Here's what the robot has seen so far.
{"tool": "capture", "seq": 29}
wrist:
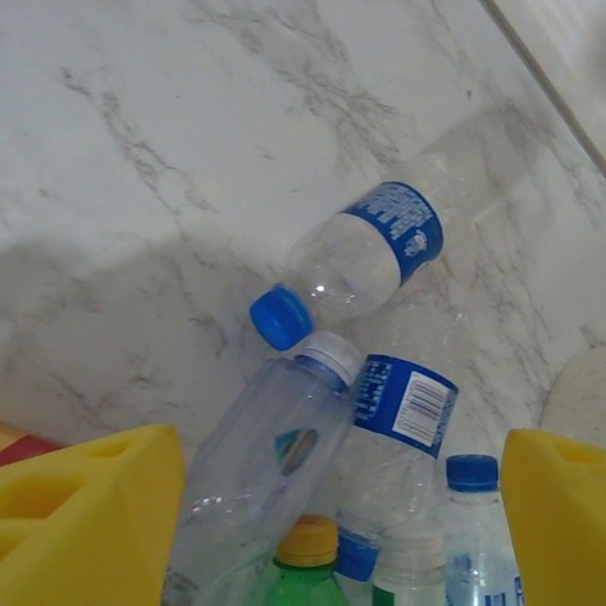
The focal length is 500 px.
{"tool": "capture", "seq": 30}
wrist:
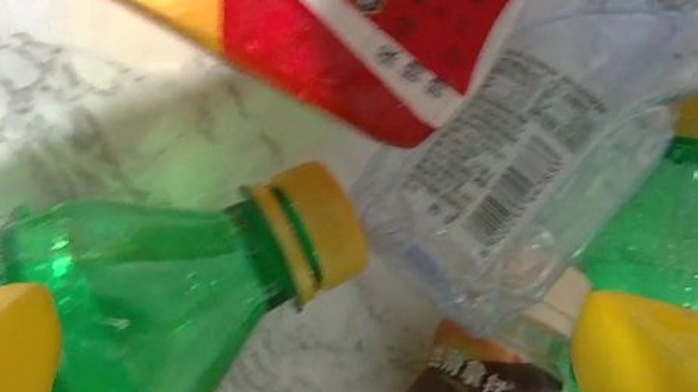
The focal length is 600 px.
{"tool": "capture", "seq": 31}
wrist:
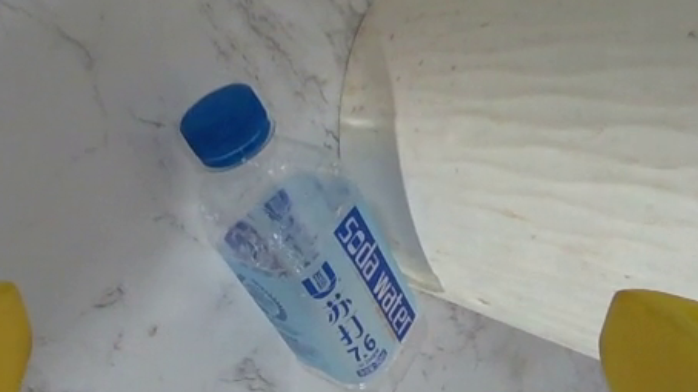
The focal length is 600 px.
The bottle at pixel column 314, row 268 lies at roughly 9.3 inches from the camera.
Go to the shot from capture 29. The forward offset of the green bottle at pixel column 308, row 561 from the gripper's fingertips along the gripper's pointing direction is 2.8 inches.
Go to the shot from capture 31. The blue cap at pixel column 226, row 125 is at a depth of 8.9 inches.
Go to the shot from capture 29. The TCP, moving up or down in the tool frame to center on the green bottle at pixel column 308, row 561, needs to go 5.9 inches down.
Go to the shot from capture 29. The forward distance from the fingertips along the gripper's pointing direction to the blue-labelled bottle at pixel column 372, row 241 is 7.0 inches.
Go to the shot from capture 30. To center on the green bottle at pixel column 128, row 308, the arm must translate left.
